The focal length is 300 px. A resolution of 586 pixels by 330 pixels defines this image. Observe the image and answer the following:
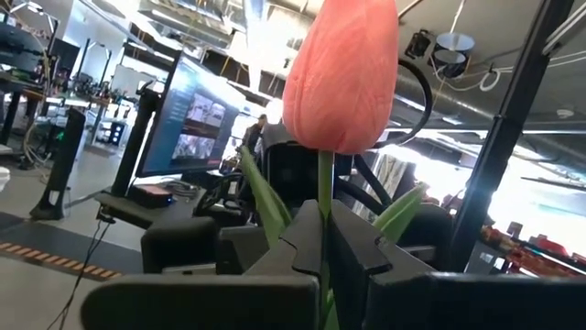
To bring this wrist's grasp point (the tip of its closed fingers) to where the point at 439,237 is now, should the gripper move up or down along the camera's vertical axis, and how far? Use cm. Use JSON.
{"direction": "down", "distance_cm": 2.6}

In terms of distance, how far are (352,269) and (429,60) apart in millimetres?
4294

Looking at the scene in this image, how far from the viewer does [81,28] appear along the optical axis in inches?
168.08

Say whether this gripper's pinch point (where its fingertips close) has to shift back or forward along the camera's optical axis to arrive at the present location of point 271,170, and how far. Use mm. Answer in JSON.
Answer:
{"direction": "forward", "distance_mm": 84}

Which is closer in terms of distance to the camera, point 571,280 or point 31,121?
point 571,280

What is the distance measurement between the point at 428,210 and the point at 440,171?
16.279 ft

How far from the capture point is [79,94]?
4.212 m

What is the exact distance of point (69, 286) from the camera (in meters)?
1.870

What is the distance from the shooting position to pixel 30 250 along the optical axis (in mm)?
2062

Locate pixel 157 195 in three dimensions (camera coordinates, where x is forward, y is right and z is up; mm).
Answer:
(1045, -486, -98)

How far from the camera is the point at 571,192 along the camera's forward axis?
164.46 inches

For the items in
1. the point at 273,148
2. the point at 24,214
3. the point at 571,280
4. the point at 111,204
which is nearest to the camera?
the point at 571,280

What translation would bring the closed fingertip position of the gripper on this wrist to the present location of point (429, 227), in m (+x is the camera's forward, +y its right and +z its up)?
(0.084, 0.078, -0.020)

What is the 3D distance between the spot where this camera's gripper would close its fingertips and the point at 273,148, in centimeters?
8.8

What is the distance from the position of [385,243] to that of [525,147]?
18.697 feet

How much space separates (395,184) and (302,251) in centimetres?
423.1

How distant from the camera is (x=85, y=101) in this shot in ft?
14.170

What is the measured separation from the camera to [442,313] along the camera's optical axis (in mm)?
35

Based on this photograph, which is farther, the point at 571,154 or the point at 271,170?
the point at 571,154

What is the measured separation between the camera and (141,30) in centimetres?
479.6

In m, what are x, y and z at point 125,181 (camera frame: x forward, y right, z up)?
(1.039, -0.597, -0.049)

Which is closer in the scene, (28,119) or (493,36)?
(493,36)

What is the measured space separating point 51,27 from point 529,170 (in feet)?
23.999

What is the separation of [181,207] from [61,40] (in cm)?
443.8

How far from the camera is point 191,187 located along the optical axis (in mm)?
1436

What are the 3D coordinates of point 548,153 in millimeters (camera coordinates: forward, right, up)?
(4458, 3834, 219)

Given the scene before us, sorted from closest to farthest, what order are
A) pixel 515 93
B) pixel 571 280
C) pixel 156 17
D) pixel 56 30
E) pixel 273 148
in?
pixel 571 280
pixel 273 148
pixel 515 93
pixel 56 30
pixel 156 17
